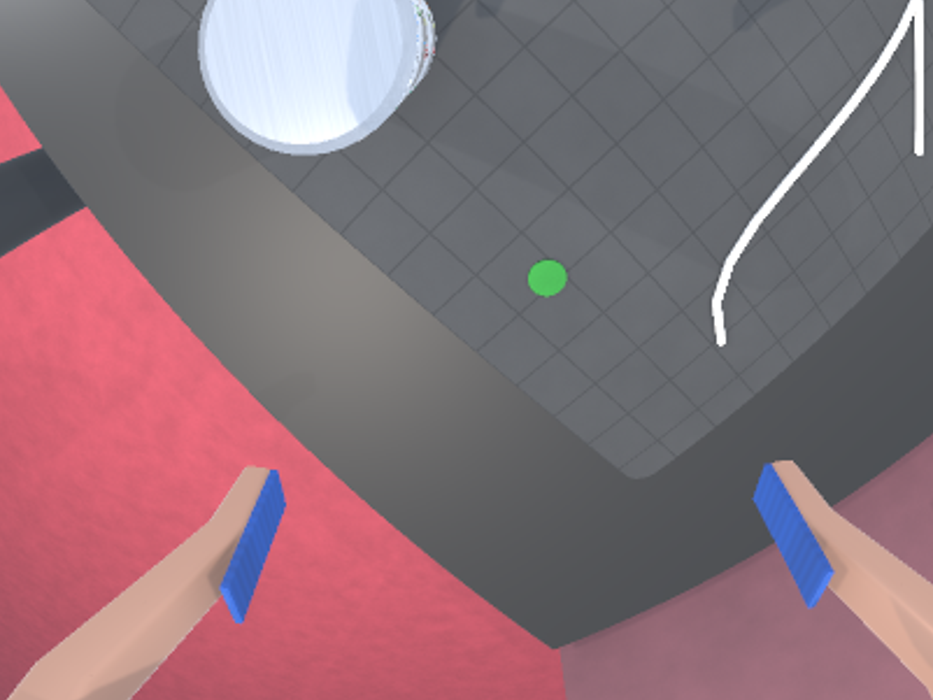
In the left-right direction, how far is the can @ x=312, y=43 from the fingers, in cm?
5.6 centimeters to the left

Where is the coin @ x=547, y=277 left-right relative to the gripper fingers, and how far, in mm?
27 millimeters to the right

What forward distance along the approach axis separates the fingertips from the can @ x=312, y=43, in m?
0.076 meters

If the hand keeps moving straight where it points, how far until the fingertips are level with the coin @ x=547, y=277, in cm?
20.2 centimeters

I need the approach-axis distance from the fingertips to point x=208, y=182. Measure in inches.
7.8 inches

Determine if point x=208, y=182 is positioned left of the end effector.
yes

